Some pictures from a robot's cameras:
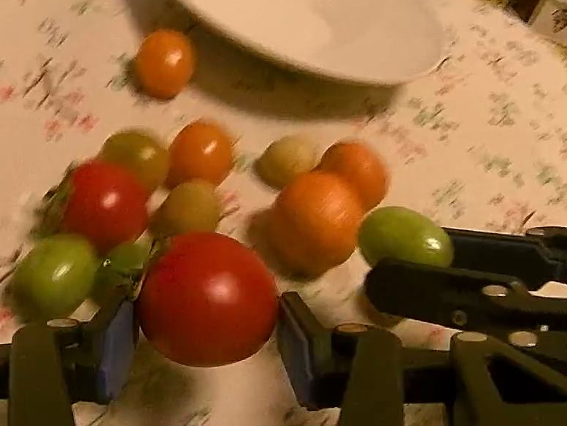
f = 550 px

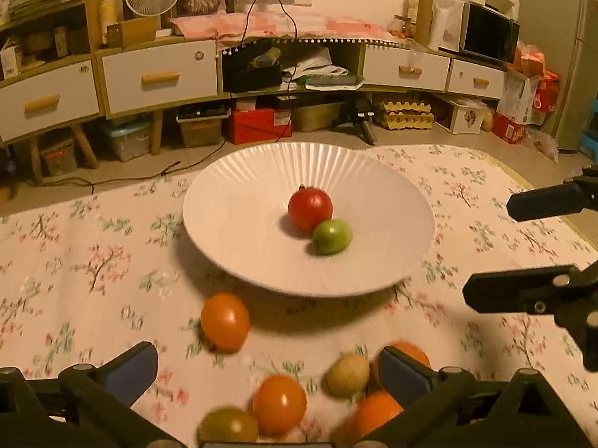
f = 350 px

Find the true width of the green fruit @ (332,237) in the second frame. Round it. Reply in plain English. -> It measures about 3 centimeters.
